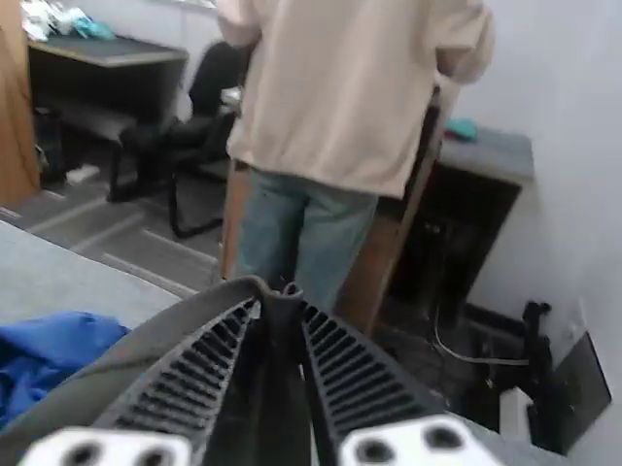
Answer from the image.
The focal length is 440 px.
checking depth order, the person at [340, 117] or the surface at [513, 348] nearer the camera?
The person at [340, 117].

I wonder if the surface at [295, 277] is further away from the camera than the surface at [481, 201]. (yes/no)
No.

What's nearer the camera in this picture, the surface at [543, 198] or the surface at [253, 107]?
The surface at [253, 107].

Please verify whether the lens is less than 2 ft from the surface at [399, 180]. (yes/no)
No.

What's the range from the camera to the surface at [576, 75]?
4.6 ft.

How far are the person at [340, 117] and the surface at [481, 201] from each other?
2.7 ft.

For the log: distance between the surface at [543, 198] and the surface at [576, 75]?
1.3 ft.

